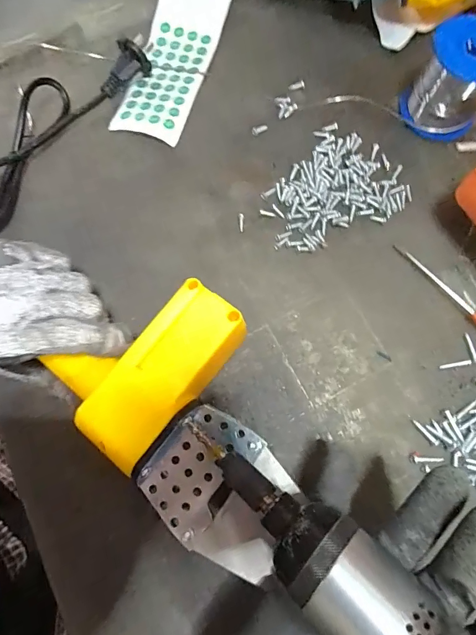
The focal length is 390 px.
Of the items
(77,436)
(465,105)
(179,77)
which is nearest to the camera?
(77,436)

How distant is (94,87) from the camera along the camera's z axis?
1.075ft

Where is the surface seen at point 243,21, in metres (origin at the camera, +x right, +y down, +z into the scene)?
(0.006, -0.282, 0.360)

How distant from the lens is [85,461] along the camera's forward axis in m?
0.268

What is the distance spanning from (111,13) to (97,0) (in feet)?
0.081

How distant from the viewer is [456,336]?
282 mm

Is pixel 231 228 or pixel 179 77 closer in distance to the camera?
pixel 231 228

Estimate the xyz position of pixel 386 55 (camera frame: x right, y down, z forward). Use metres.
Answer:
(0.137, -0.242, 0.347)

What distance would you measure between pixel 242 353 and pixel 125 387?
0.090 meters

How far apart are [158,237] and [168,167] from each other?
0.207ft

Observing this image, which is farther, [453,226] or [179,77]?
[179,77]

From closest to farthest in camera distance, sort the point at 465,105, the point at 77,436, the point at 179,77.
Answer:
the point at 77,436 → the point at 465,105 → the point at 179,77

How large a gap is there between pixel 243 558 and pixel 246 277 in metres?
0.183

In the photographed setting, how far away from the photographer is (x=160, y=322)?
235 mm

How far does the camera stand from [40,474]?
0.262 meters

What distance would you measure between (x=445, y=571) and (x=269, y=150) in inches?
11.81

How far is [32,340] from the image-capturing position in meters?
0.217

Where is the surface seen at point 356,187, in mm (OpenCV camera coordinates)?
(97, -106, 311)

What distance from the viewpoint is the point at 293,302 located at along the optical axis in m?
0.294

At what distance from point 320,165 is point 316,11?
6.72 inches

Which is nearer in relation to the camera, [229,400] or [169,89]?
[229,400]

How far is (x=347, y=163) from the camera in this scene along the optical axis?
31.5 cm

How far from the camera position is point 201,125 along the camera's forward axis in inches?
12.87
